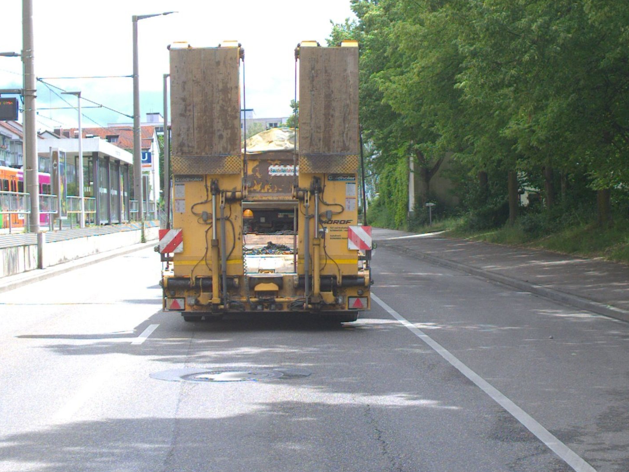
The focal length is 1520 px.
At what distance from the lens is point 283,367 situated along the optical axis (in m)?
14.8

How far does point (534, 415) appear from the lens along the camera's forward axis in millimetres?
11327

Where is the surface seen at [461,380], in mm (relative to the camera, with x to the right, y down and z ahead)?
(1318, 1283, 13620)

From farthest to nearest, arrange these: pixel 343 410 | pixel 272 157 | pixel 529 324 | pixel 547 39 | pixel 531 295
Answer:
pixel 272 157 → pixel 531 295 → pixel 547 39 → pixel 529 324 → pixel 343 410

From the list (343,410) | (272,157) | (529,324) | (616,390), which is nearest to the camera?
(343,410)

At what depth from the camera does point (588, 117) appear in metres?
28.6

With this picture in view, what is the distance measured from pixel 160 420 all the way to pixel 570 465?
323 cm

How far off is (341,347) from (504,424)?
6.23m

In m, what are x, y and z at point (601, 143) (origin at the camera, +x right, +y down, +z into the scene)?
(6.42, -2.05, 34.04)

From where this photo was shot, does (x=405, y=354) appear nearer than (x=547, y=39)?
Yes

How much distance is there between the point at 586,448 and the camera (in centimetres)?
980

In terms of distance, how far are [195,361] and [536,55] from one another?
11.6 meters

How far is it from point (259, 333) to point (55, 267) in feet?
56.3

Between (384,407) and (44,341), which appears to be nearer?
(384,407)

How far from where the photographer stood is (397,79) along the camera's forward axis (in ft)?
162

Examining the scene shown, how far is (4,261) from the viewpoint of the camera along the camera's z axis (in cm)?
2917

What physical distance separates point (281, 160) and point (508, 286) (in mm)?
5048

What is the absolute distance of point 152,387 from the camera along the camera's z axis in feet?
43.3

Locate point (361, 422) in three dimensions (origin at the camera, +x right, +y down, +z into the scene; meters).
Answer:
(0.34, 1.33, 10.91)

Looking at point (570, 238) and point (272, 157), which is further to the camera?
point (570, 238)

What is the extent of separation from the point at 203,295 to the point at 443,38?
23.8 m

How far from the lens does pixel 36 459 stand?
9.35m

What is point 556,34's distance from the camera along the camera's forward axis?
24.4m
